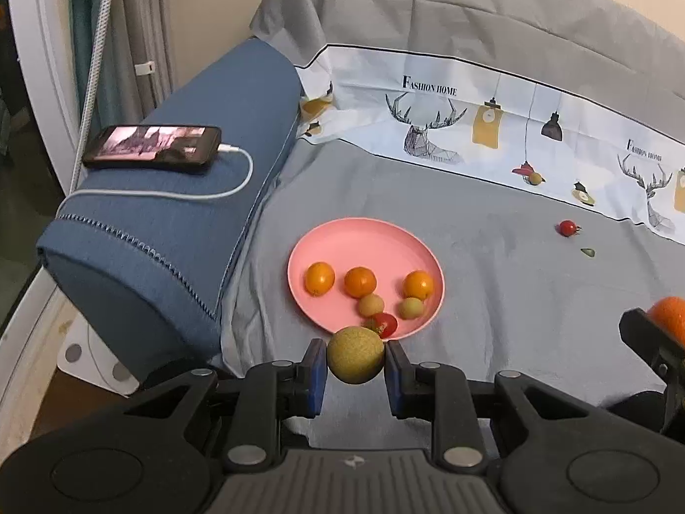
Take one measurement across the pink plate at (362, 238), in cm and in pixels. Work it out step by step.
Actual span ≈ 20.3 cm
Edge pixels: (286, 268), (445, 286)
Span in pixels = sqrt((445 - 286)^2 + (286 - 268)^2) = 160 px
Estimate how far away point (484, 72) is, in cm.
69.9
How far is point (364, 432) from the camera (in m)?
0.356
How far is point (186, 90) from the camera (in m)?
0.480
